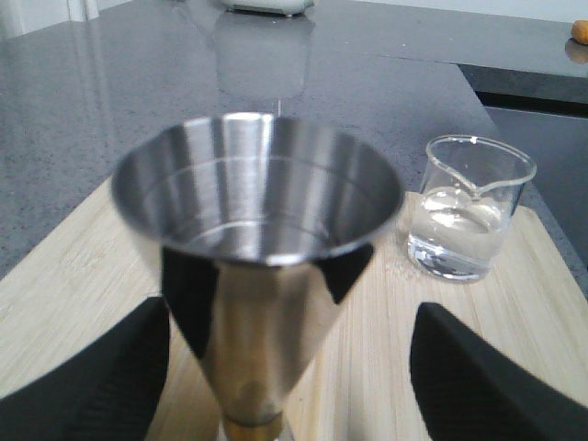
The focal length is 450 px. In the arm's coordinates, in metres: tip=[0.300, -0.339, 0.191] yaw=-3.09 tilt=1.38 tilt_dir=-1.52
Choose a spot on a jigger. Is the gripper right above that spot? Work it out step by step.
Jigger: pixel (262, 249)
Going straight down, the gripper lands at: (292, 330)
Offset right in the picture: about -0.008 m
Offset up in the picture: about 0.001 m
Picture right, in the arm's axes = (cos(yaw), sin(yaw)) = (cos(-3.09), sin(-3.09)) = (-0.999, -0.052)
Picture up, in the arm's axes = (-sin(yaw), cos(yaw)) = (0.052, -0.999)
Move = offset right * picture right + offset up * picture up = -0.008 * (-0.999, -0.052) + 0.001 * (0.052, -0.999) = (0.008, -0.001) m
Target = tip + move = (0.300, -0.339) + (0.008, -0.001) = (0.308, -0.340) m
Length of the move = sqrt(0.008^2 + (-0.001)^2) = 0.008 m
Lined up (within 0.02 m)? 0.008 < 0.02, so yes
